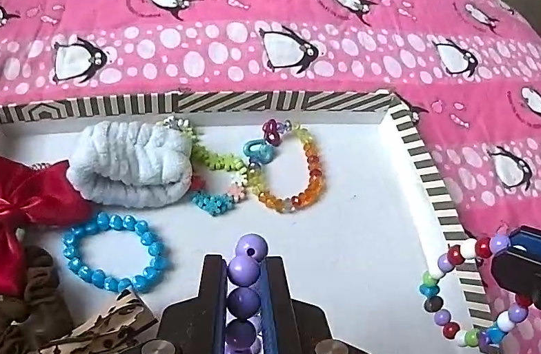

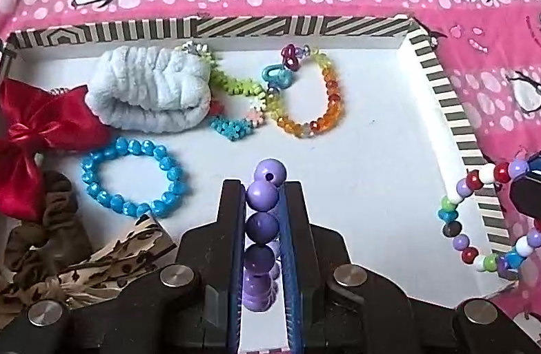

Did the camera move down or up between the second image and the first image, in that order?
up
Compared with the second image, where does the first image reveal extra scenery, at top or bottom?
top
